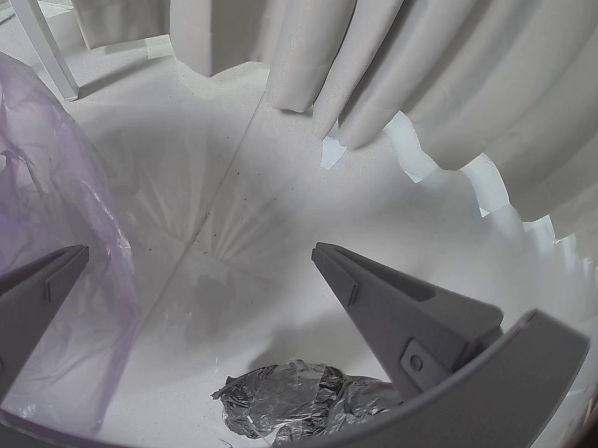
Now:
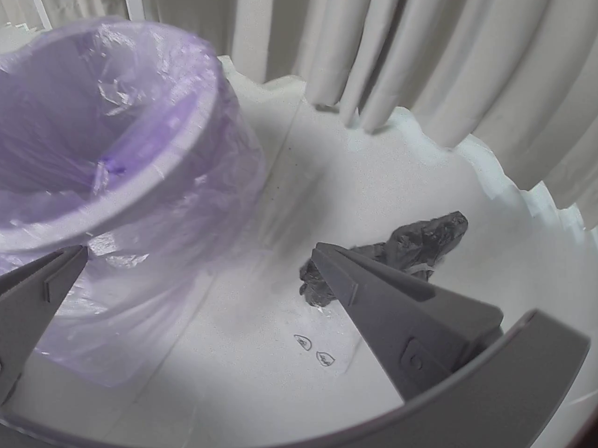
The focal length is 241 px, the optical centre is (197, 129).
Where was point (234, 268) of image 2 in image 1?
[147, 346]
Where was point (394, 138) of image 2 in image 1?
[382, 154]
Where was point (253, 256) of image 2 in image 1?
[172, 333]
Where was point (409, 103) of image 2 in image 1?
[408, 106]
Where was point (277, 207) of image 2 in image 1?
[210, 265]
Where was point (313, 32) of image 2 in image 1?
[280, 4]
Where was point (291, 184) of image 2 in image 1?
[233, 231]
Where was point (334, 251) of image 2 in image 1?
on the gripper
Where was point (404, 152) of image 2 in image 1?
[394, 175]
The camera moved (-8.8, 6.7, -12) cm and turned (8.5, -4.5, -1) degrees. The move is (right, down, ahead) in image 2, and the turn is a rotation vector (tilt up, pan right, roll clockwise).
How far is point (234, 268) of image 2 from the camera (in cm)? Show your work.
In image 1: (147, 346)
Lens distortion: too large to triangulate
Depth ≈ 28.0 cm
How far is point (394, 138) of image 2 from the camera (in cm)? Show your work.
In image 1: (382, 154)
Lens distortion: too large to triangulate
Depth ≈ 39.3 cm
